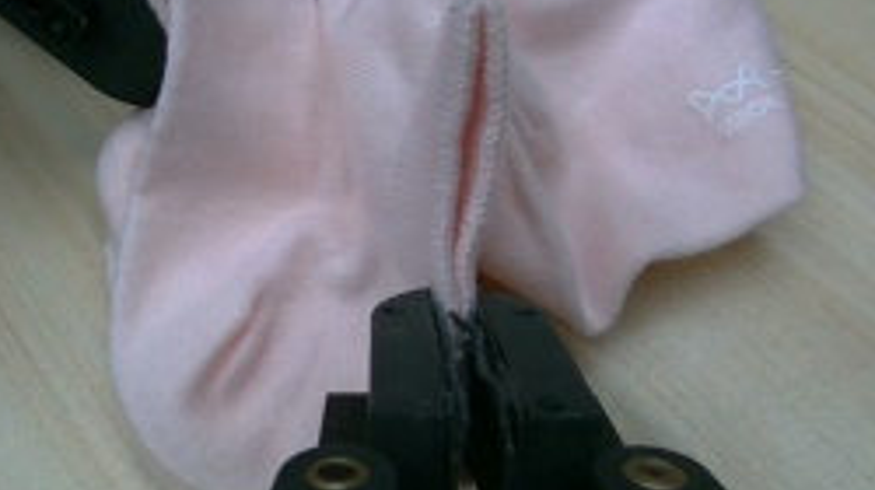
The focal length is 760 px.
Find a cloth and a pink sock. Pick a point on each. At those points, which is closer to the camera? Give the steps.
Cloth: at (495, 110), depth ~ 9.1 cm
Pink sock: at (299, 176), depth ~ 11.5 cm
Depths: 9.1 < 11.5
Closer: cloth
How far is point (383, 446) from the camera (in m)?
0.074
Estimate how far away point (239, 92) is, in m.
0.110
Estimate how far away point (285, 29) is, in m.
0.115
